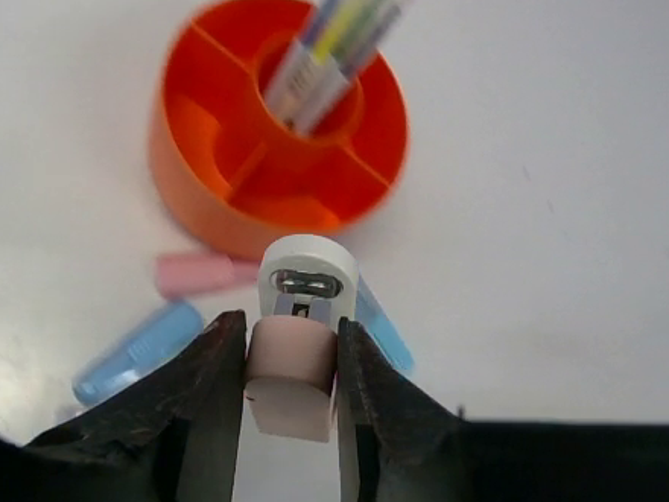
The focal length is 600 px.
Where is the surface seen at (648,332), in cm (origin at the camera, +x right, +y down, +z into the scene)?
(28.2, 7.3, 54.2)

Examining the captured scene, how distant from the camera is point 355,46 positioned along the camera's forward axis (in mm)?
313

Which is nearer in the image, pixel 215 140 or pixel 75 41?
pixel 215 140

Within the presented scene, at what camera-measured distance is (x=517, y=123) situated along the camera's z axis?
0.54 metres

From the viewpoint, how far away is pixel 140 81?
1.331 ft

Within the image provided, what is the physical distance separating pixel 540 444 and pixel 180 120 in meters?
0.34

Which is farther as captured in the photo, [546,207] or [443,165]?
[546,207]

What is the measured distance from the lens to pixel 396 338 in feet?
1.37

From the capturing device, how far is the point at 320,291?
0.534 feet

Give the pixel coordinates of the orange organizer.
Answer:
[193,171]

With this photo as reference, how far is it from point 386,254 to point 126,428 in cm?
38.0

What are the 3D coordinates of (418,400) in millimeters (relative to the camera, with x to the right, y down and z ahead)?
(13, 23, 92)

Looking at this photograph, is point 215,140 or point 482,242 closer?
point 215,140

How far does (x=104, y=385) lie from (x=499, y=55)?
0.44 meters

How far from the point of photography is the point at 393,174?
36.0 cm

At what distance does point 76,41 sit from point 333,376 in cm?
34.6

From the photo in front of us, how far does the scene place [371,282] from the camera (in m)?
0.44

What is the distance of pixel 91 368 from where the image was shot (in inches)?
13.54
